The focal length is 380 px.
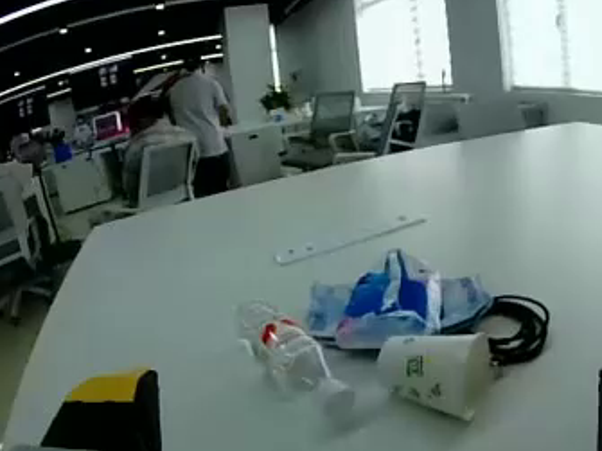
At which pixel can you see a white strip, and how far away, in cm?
(351, 239), 67.2 cm

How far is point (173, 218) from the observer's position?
39.79 inches

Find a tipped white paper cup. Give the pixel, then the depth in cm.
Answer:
(437, 372), 26.3 cm

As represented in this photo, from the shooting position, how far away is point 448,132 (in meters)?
2.416

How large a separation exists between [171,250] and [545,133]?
1.579 meters

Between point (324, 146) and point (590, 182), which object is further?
point (324, 146)

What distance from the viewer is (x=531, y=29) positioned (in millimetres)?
2186

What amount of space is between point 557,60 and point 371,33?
2.626m

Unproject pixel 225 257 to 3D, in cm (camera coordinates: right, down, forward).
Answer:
(-14.0, 5.9, 68.8)

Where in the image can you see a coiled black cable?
[516, 327]

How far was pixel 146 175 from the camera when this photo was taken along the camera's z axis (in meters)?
1.938

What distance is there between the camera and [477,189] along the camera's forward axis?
2.698ft

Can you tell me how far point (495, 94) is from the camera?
2.713m

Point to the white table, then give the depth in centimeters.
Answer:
(540, 175), 86.2 centimeters

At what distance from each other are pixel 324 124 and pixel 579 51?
2.109 meters

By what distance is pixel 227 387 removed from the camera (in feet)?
1.198

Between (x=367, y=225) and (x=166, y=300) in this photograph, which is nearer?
(x=166, y=300)

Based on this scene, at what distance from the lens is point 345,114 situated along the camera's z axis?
3034mm

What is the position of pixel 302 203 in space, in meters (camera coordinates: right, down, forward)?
(0.004, -0.052, 0.930)

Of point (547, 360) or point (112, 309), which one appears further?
point (112, 309)

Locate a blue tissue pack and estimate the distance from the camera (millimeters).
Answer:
(392, 300), 358 millimeters

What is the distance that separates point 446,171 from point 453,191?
0.196 m

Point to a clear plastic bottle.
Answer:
(292, 354)
